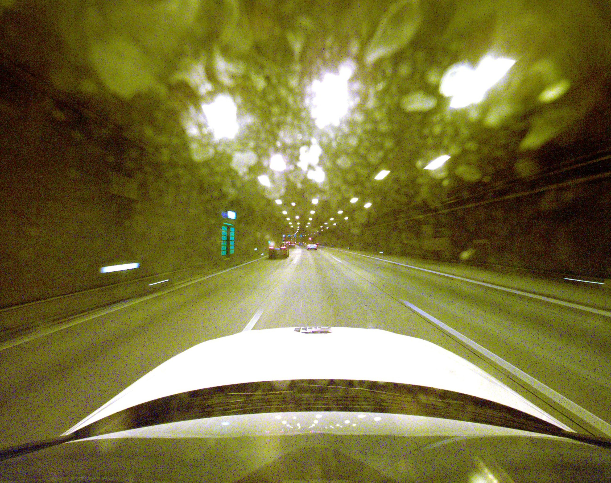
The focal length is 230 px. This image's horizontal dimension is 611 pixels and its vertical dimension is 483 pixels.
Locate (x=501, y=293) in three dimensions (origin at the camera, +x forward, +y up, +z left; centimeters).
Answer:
(647, -148, -542)

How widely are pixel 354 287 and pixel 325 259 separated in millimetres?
11967

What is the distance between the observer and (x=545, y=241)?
9534 millimetres

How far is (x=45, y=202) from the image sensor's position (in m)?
5.43

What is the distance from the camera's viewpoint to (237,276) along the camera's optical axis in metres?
10.3

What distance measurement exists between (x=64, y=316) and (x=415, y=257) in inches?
779

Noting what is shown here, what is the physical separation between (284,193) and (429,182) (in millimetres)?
9744

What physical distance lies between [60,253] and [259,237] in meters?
23.7

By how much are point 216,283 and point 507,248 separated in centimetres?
1369

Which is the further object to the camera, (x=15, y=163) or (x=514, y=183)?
(x=514, y=183)

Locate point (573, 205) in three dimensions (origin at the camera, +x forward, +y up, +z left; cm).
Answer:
(856, 129, -986)

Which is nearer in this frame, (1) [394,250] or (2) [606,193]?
(2) [606,193]

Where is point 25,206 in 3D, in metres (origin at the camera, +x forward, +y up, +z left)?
(5.04, 0.74, 6.27)

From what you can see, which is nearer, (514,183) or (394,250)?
(514,183)

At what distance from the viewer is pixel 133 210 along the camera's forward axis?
26.6 ft

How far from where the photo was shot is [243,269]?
13.3 metres

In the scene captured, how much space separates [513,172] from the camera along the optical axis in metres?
11.1

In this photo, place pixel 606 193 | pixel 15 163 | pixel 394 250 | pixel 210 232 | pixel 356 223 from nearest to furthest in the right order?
pixel 15 163 → pixel 606 193 → pixel 210 232 → pixel 394 250 → pixel 356 223

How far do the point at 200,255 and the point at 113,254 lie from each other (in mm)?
5916

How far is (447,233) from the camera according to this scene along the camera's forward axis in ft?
53.2

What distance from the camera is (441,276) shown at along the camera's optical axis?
31.3ft

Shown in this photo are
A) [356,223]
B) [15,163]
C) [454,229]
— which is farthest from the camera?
[356,223]

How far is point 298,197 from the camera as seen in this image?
18.7m
